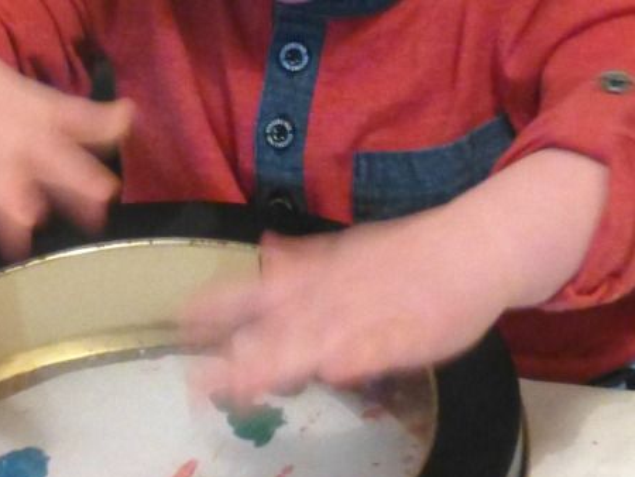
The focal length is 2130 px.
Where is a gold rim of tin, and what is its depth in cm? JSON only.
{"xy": [24, 377], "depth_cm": 64.6}
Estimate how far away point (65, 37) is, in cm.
70.3
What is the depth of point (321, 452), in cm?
61.3
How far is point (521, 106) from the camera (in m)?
0.646
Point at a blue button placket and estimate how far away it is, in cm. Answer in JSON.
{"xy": [287, 106], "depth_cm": 66.8}
